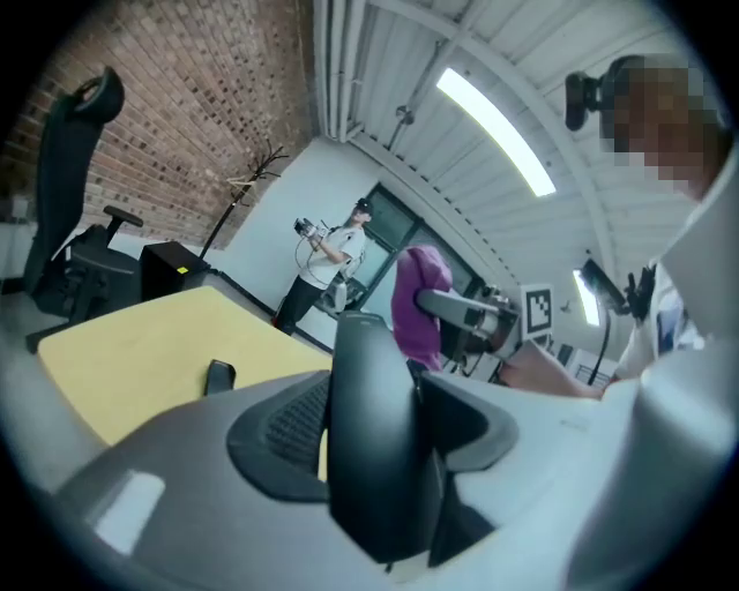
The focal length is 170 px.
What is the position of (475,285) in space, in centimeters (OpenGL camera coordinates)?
(201.1, 6.4, -307.6)

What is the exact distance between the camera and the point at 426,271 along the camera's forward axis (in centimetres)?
20.9

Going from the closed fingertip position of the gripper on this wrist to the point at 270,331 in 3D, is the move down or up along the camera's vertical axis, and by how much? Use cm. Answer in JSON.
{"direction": "down", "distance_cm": 10.8}

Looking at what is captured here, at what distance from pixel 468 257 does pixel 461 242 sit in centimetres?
38.3

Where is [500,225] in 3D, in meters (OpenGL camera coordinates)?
(1.724, 0.847, -1.931)

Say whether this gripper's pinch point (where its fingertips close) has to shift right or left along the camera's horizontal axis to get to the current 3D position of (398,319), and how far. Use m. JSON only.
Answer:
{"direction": "right", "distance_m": 0.027}

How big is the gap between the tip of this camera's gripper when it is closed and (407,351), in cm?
10.3

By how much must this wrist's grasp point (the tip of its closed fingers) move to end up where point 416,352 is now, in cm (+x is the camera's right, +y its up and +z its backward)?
(4.6, -2.4, -8.9)

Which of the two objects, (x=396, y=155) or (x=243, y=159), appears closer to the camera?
(x=243, y=159)

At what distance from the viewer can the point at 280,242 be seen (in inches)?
82.81

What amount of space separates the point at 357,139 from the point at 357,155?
0.232 meters

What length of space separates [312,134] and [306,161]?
1.246 ft

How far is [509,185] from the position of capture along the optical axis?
53.62 inches

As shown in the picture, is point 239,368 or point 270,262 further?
point 270,262

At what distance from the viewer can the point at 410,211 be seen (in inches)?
104.96

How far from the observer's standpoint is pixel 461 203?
2129mm

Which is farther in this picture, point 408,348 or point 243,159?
point 243,159

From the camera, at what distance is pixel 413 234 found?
2.716 m

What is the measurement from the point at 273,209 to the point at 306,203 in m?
0.457

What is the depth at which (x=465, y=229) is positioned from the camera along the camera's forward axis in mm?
2400

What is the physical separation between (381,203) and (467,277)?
2.083 m

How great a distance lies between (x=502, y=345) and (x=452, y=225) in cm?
263.0

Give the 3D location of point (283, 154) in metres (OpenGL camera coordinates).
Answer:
(-1.073, 1.652, -1.670)

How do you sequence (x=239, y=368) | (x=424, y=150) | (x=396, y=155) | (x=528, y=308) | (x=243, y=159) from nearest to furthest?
1. (x=528, y=308)
2. (x=239, y=368)
3. (x=243, y=159)
4. (x=424, y=150)
5. (x=396, y=155)

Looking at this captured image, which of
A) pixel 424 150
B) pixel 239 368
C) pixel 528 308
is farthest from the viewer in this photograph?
pixel 424 150

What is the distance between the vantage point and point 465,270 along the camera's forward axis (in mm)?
3055

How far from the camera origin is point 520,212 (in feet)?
5.046
